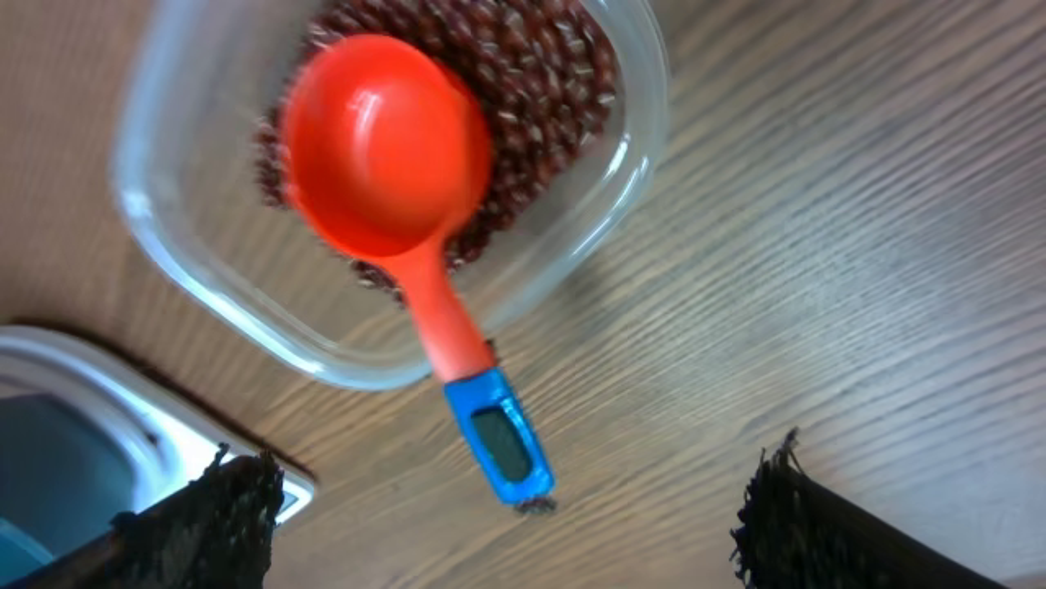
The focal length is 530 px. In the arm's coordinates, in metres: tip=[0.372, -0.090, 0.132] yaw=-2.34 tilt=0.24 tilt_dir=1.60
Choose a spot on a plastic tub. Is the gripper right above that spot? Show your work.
Plastic tub: pixel (234, 247)
Where the gripper would land: (582, 181)
Error right in the picture ≈ -0.169 m
Error up in the picture ≈ -0.047 m
Picture right, in the arm's axes = (cos(yaw), sin(yaw)) = (cos(-2.34), sin(-2.34)) = (-0.696, -0.718)
Picture up, in the arm's axes = (-sin(yaw), cos(yaw)) = (0.718, -0.696)
Move = error right * picture right + error up * picture up = -0.169 * (-0.696, -0.718) + (-0.047) * (0.718, -0.696) = (0.084, 0.154) m
Target = tip + move = (0.372, -0.090) + (0.084, 0.154) = (0.456, 0.064) m
Distance to move = sqrt(0.084^2 + 0.154^2) = 0.175 m
Lined up (within 0.02 m)? 0.175 >= 0.02, so no
